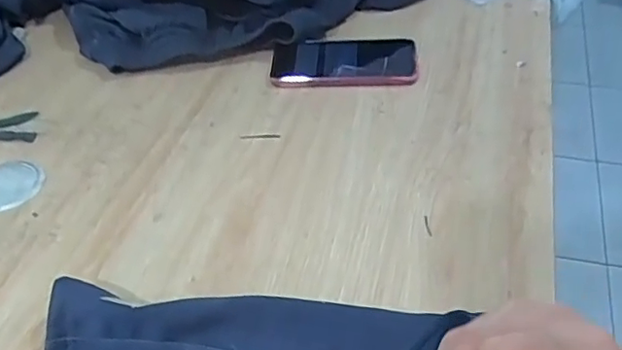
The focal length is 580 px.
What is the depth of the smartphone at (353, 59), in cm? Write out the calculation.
Edges: (271, 64), (417, 62)
True span across the view ≈ 16.3 cm
Span in the image = √((417 - 271)² + (64 - 62)²) = 146 px
Depth = focal length · true span / span in the image = 580 · 16.3 / 146 = 64.8 cm
